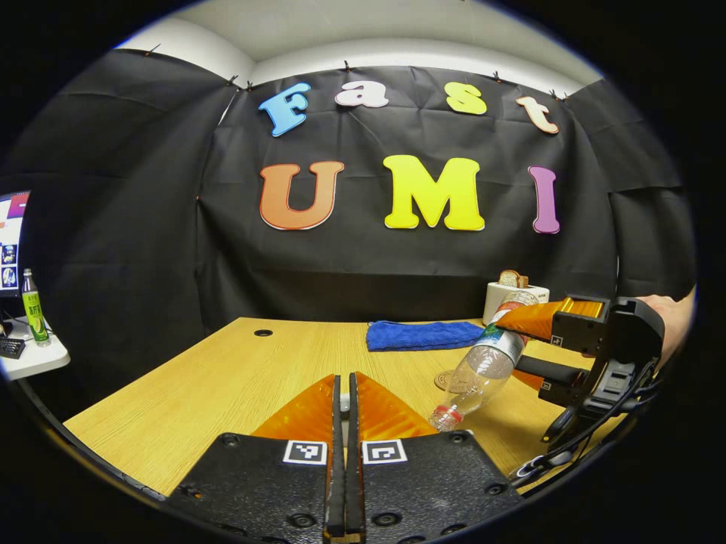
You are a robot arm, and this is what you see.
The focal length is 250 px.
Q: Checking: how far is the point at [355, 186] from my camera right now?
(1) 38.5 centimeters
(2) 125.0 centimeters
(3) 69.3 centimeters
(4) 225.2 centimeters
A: (3)
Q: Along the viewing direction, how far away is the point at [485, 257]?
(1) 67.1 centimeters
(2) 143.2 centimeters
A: (1)
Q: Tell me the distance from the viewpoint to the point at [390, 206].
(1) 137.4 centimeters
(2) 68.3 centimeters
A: (2)
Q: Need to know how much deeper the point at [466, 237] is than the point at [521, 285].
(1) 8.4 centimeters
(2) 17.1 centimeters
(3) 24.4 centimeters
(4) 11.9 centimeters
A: (4)
